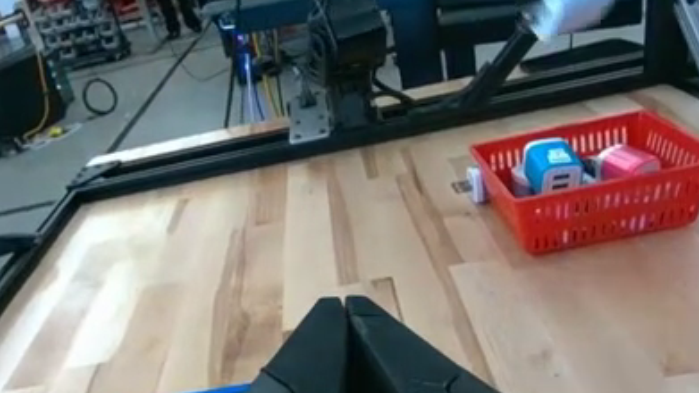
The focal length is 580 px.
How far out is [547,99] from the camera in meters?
0.703

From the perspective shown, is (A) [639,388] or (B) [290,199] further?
(B) [290,199]

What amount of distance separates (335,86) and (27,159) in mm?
3598

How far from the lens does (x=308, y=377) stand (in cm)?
7.1

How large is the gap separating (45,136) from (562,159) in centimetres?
421.4

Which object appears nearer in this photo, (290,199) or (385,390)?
(385,390)

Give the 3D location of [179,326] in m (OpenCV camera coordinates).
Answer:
(-0.136, 0.103, 0.446)

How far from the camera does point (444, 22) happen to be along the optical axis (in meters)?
0.972

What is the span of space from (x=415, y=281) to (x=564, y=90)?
14.53 inches

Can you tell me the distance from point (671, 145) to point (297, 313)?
318mm

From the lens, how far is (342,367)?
0.076 metres

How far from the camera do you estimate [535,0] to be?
39.9 centimetres

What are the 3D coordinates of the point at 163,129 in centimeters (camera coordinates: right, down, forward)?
(-117.7, -42.3, 357.4)

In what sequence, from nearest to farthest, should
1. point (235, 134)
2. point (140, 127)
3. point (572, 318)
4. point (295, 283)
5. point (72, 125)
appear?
point (572, 318)
point (295, 283)
point (235, 134)
point (140, 127)
point (72, 125)

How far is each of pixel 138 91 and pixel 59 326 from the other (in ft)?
13.949

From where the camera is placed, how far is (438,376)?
0.073 metres

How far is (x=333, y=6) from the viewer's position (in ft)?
2.069

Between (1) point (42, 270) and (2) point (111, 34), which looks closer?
(1) point (42, 270)

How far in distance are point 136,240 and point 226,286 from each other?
0.163 metres

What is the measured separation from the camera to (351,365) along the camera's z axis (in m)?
0.084

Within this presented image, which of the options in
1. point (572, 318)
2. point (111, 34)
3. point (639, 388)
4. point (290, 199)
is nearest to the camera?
point (639, 388)

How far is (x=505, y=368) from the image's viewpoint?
14.09 inches

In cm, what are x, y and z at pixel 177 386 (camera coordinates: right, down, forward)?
(-11.9, 13.2, 38.6)
